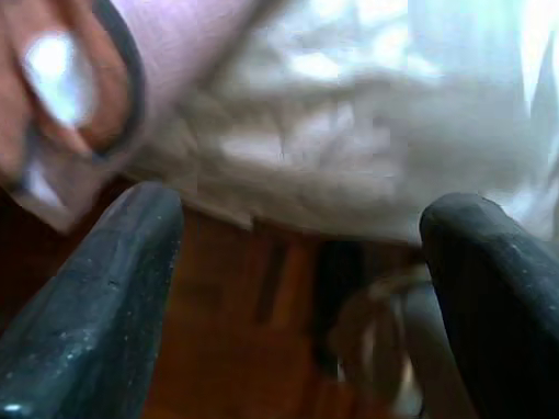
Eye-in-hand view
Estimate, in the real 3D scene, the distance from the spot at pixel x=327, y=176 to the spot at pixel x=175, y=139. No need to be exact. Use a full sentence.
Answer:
As the crow flies, the spot at pixel x=327, y=176 to the spot at pixel x=175, y=139 is 9cm.
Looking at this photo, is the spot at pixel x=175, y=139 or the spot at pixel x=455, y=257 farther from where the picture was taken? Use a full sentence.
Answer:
For the spot at pixel x=175, y=139 versus the spot at pixel x=455, y=257, the deeper object is the spot at pixel x=175, y=139.
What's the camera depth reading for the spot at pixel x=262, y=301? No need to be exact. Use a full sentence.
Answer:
The z-distance from the camera to the spot at pixel x=262, y=301 is 67cm.
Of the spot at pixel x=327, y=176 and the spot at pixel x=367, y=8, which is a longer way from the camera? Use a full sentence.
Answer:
Comparing how far the spot at pixel x=327, y=176 and the spot at pixel x=367, y=8 are from the camera, the farther is the spot at pixel x=327, y=176.
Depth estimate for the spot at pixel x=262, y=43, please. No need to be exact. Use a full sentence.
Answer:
The distance between the lens and the spot at pixel x=262, y=43 is 23cm.
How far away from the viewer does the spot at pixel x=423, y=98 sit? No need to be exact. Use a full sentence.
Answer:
The estimated depth of the spot at pixel x=423, y=98 from the camera is 23cm.
